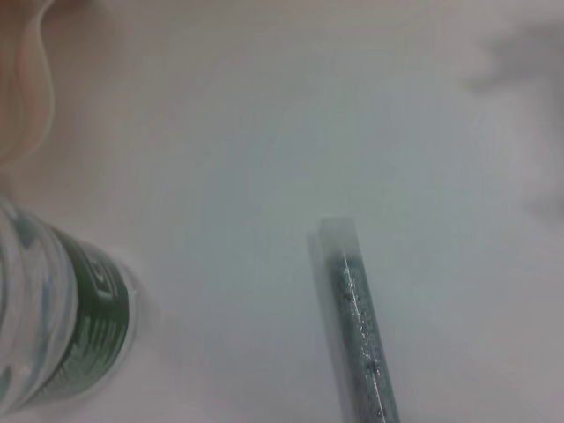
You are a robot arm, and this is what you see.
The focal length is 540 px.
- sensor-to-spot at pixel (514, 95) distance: 24.7 centimeters
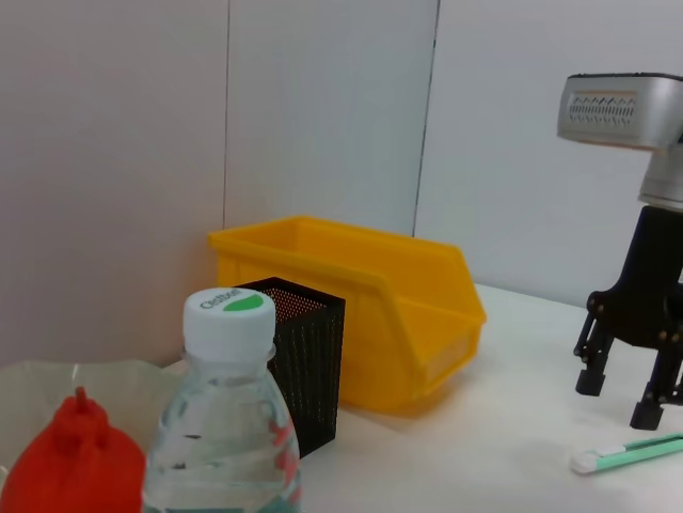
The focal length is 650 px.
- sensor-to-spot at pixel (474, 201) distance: 91.7 centimeters
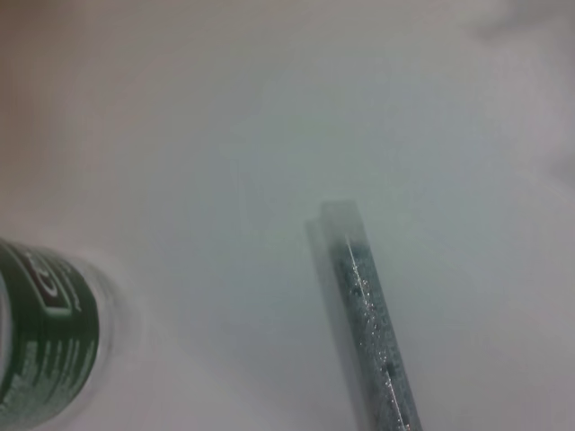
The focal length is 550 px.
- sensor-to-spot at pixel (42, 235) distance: 21.0 centimeters
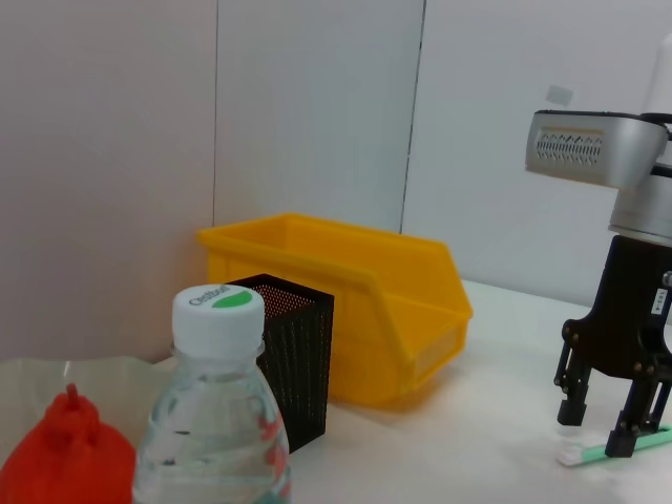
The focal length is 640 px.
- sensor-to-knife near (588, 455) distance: 46.3 centimeters
